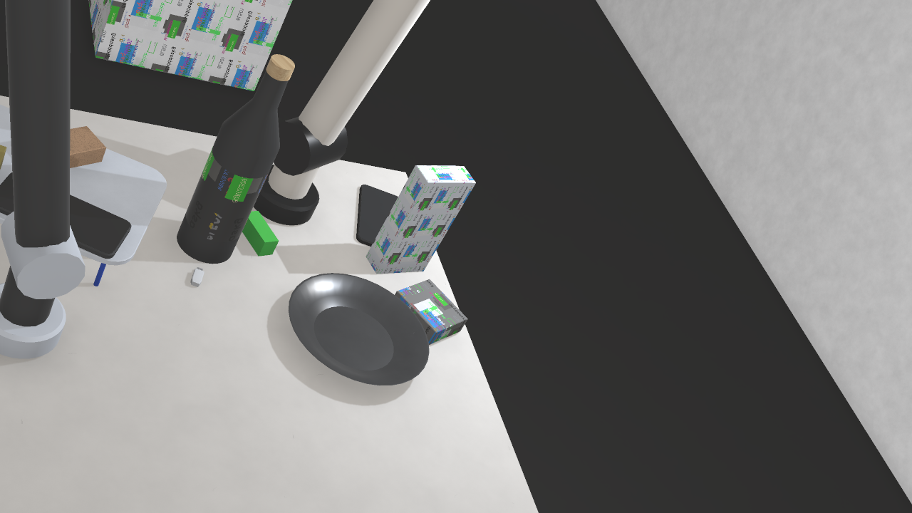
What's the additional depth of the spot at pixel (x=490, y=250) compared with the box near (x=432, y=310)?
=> About 1.85 metres.
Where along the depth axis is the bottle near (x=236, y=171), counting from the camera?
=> Looks like 1.40 metres.
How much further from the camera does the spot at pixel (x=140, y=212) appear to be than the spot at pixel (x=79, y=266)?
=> That's about 0.22 metres.
